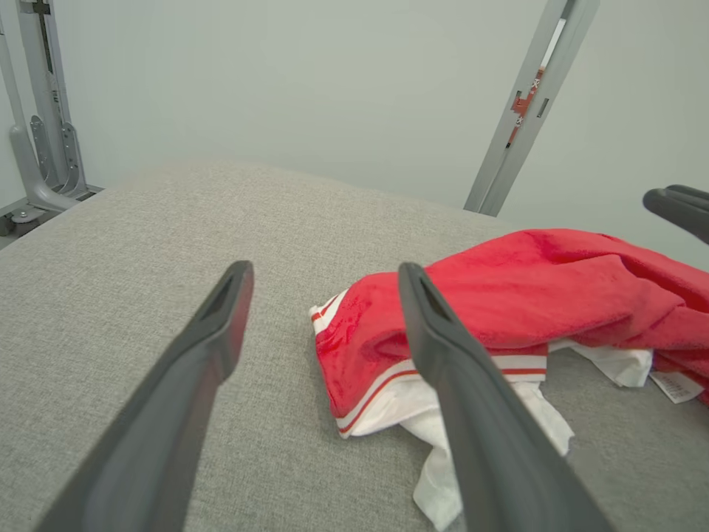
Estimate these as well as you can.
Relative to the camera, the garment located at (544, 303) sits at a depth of 25.0 cm.
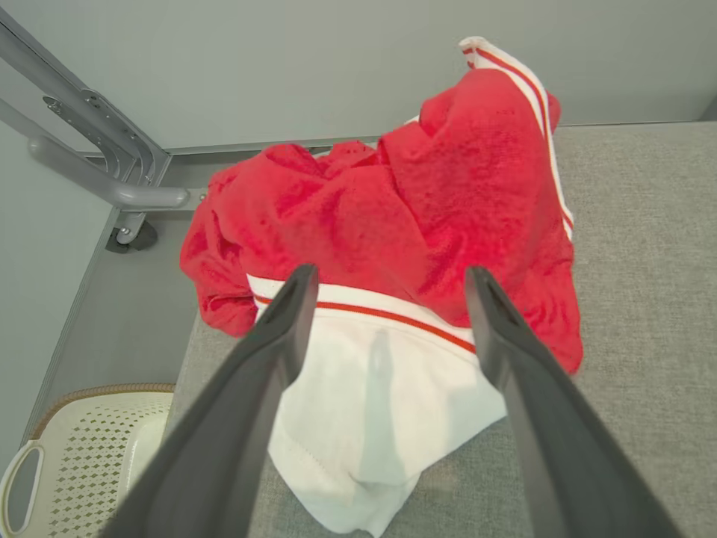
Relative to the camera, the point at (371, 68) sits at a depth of 48.2 cm.
